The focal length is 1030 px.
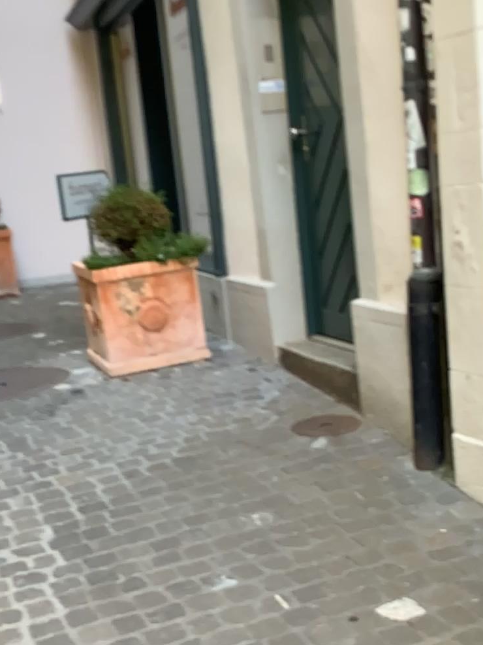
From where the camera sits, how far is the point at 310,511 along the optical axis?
335 centimetres

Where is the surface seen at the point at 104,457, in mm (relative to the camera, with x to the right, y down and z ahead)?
(-543, 535, 4028)

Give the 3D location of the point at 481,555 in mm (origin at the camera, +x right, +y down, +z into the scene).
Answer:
(695, 675, 2933)

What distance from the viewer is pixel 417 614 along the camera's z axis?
264 cm

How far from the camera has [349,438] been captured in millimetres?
3954

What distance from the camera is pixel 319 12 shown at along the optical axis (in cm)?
475

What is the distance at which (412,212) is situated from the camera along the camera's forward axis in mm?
3549

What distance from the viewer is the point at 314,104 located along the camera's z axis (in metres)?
4.91

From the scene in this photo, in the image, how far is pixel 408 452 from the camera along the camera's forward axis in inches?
146

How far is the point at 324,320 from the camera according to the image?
491 centimetres

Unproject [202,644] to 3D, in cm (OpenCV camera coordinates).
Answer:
(-10, 83, 259)

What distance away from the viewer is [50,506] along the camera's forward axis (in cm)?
357
